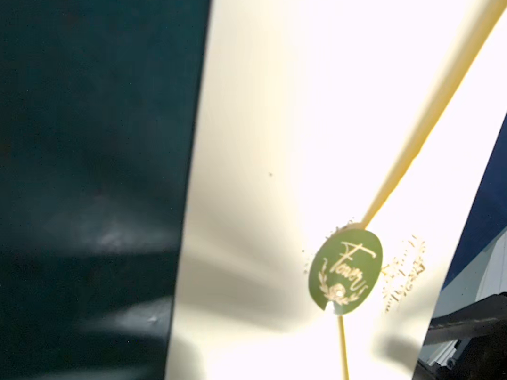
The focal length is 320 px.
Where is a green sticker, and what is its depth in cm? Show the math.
Pixel: (346, 264)
Edges: (330, 301), (362, 230)
Size in pixels = sqrt((362 - 330)^2 + (301 - 230)^2) = 78 px
Physical size: about 2.7 cm
Distance = focal length * physical size / size in pixels = 320 * 2.7 / 78 = 11.1 cm
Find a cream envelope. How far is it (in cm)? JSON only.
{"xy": [365, 58], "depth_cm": 8.5}
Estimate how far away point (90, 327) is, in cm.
7.4
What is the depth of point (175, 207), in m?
0.080
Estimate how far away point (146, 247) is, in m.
0.078
